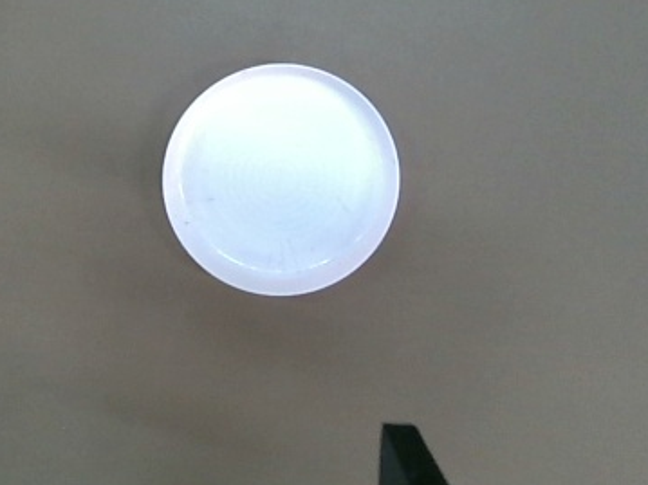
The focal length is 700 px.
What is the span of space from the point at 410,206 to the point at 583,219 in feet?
0.459

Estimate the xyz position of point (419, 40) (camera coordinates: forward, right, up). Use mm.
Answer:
(543, 73, 157)

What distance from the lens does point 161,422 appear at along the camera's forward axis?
61.4 centimetres

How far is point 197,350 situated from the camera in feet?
1.965

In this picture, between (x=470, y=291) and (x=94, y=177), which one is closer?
(x=94, y=177)

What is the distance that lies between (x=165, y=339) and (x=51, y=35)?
0.884 ft

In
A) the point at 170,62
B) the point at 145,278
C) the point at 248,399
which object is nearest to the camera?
the point at 170,62

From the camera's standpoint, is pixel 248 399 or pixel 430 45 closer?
pixel 430 45

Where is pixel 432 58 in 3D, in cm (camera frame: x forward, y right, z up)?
(54.8, 8.3, 14.3)

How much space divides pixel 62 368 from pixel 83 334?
0.039 m

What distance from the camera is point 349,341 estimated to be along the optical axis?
0.608 meters

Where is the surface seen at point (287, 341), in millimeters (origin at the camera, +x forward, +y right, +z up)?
(603, -32, -84)

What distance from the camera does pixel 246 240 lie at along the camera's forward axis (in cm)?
57.2

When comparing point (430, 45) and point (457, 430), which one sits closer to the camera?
point (430, 45)

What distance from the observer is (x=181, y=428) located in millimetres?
617

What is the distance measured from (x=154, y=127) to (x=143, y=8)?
93 mm

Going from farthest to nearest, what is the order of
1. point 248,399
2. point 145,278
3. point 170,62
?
point 248,399 > point 145,278 > point 170,62

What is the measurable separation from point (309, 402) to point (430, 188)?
0.695ft

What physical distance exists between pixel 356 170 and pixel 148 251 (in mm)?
183

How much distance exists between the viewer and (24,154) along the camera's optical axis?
0.540 m

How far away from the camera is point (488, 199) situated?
58.3 cm

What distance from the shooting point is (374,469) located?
643mm

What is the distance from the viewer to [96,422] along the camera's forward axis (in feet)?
2.001
